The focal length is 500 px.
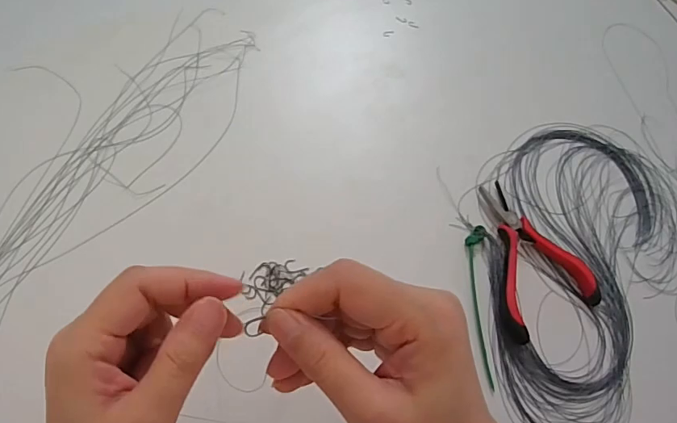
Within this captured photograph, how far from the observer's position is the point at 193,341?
18.7 centimetres

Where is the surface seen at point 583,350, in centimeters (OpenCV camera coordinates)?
(18.3, 9.0, 31.7)

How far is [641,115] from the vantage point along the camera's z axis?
42.4cm

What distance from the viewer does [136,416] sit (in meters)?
0.171

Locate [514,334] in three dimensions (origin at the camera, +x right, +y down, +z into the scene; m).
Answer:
(0.122, 0.078, 0.313)

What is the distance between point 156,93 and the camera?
412mm

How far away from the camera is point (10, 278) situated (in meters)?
0.321

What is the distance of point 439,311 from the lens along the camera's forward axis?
0.633ft

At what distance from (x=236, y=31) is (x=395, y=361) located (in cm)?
36.0

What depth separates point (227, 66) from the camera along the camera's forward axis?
0.426m

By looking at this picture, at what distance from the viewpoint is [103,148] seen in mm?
381

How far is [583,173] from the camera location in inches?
15.21

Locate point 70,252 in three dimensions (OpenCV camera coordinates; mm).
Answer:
(-201, 28, 335)
